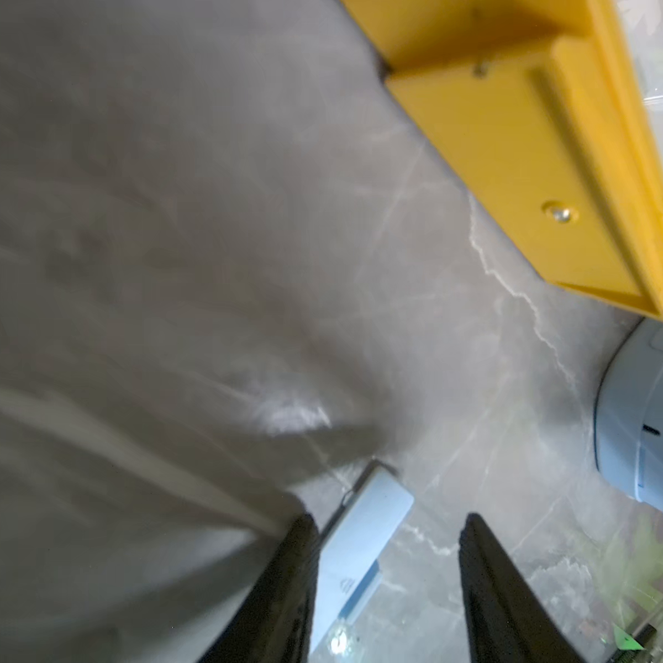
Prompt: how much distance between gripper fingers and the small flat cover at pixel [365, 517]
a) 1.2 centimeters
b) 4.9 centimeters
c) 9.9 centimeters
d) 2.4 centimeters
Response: a

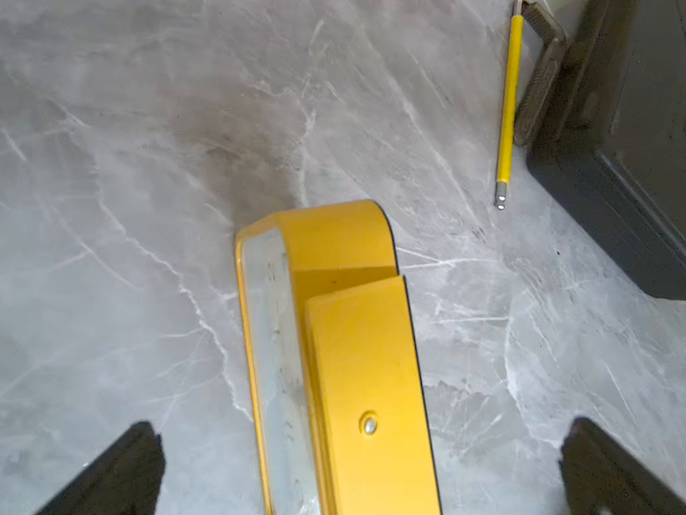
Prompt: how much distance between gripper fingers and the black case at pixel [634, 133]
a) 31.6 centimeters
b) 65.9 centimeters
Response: a

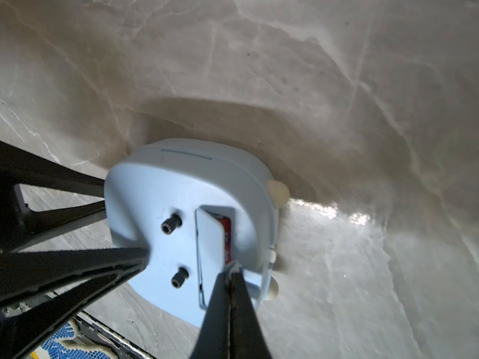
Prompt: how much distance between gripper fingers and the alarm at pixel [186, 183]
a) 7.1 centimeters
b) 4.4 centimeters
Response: b

